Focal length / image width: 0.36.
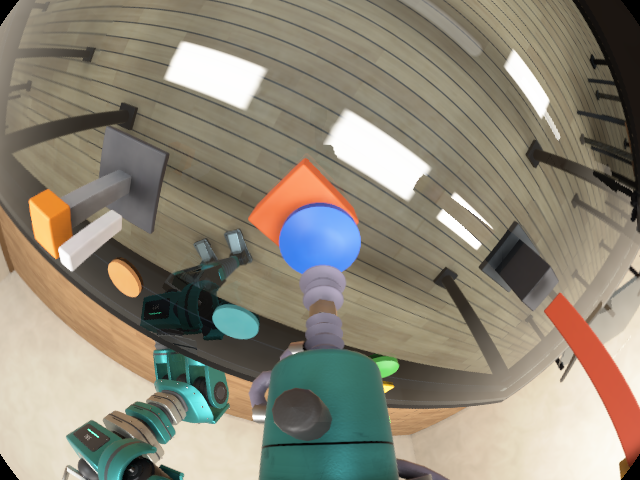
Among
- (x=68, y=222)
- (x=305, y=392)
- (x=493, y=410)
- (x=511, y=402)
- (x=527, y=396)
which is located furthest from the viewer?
(x=493, y=410)

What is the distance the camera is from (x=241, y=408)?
2310mm

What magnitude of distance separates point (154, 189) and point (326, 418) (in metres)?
0.22

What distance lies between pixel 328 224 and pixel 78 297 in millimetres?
2925

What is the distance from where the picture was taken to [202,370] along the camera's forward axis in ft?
2.14

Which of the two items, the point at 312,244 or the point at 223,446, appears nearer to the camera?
the point at 312,244

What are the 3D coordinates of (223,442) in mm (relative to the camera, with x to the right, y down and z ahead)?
(-1306, 2741, 2096)

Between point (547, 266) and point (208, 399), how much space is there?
0.85m

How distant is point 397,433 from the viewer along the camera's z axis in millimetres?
3201

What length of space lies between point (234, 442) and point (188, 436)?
64.4 centimetres

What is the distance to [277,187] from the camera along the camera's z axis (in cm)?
16.0

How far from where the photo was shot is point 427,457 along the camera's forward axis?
2.71 metres

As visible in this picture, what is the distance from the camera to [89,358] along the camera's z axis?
1.78 metres

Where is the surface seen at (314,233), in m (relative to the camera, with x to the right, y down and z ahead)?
(-0.004, -0.004, 0.158)

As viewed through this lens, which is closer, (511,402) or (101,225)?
(101,225)

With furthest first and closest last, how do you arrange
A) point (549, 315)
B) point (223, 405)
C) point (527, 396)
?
point (527, 396) > point (223, 405) > point (549, 315)

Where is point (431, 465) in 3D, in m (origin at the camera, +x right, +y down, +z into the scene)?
(2.098, 4.243, 2.505)

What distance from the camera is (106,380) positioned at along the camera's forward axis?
175.5 centimetres

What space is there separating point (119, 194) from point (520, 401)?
14.904 feet

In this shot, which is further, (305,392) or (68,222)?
(68,222)

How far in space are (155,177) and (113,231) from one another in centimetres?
6.8

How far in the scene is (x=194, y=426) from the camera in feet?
6.81

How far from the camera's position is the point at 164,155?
160 millimetres
